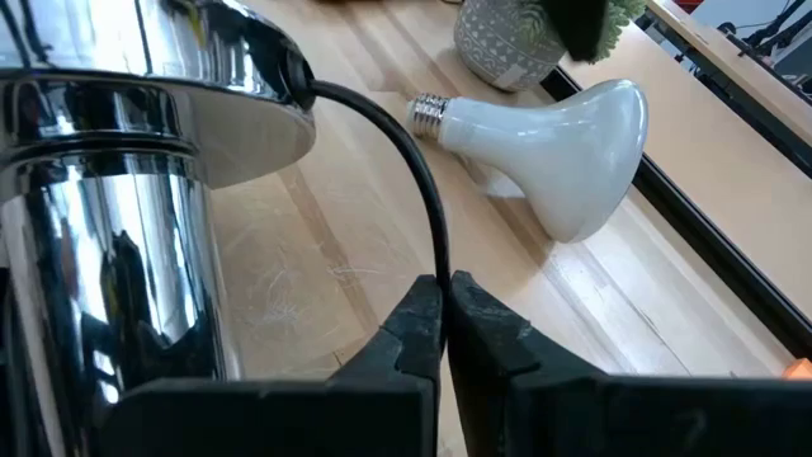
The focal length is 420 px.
Which side of the fingers is the white lightbulb at 557,133 on, and how far over?
=> right 6.9cm
Need depth of the chrome socket at 114,191 from the camera.
=> 7.5cm
In the wrist image, what vertical offset does the white lightbulb at 557,133 have from the end effector's pointing axis?
=> up 2.5cm
find the forward offset of the white lightbulb at 557,133 from the fingertips along the gripper's pointing direction
=> 12.6cm
Operator question: how far should I jog the arm left/right and up/down to center on the chrome socket at 114,191?
=> left 6.4cm; up 3.6cm
